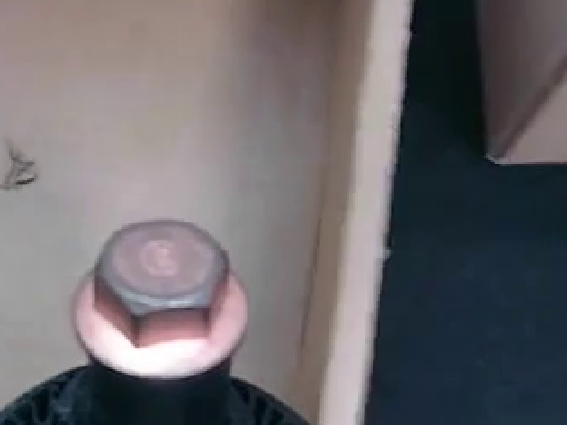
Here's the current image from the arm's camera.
the point at 272,9 distance to camera: 193 mm
camera depth of the point at 89,67: 188 mm
Distance (the point at 321,76, the point at 429,45): 26 mm
farther target (the point at 429,45, the point at 434,361): the point at 429,45
straight-line distance the point at 130,90 to the point at 89,67: 12 mm
